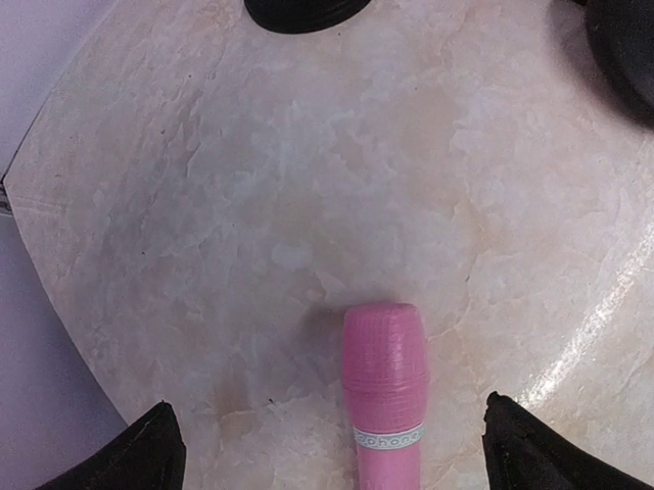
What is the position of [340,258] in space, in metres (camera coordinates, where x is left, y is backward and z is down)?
(-0.007, -0.209, 0.008)

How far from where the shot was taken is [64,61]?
0.321 metres

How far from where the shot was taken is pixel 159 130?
0.831 ft

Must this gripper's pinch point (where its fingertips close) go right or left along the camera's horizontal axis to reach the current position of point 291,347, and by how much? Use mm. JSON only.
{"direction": "left", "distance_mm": 23}

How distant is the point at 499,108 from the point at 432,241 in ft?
0.309

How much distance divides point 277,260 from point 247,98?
0.117m

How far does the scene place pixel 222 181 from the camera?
9.20 inches

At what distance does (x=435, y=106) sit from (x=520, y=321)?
0.137 meters

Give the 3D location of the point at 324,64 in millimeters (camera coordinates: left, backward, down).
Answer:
(3, -225, -123)

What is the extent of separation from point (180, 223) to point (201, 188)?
2.9cm

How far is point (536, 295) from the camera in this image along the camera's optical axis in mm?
180

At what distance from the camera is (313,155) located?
0.220m

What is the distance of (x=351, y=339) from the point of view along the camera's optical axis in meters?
0.177

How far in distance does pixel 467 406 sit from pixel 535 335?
0.057 meters

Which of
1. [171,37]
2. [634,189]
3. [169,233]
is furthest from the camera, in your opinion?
[171,37]

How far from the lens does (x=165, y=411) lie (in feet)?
0.288

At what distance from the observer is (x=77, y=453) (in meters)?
0.212

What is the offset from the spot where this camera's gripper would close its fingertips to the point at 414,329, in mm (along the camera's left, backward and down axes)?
(-43, -85, -8)

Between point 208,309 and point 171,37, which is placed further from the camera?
point 171,37

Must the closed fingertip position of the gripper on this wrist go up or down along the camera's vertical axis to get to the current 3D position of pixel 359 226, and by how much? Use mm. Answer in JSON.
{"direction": "up", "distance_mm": 62}

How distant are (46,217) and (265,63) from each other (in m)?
0.262

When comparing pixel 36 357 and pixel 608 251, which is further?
pixel 36 357

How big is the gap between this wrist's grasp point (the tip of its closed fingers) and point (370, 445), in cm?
9.6

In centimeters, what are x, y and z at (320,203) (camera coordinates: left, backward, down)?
(0.5, -21.6, -2.5)

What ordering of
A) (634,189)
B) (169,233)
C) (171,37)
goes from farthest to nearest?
(171,37) → (169,233) → (634,189)

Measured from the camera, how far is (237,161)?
232mm
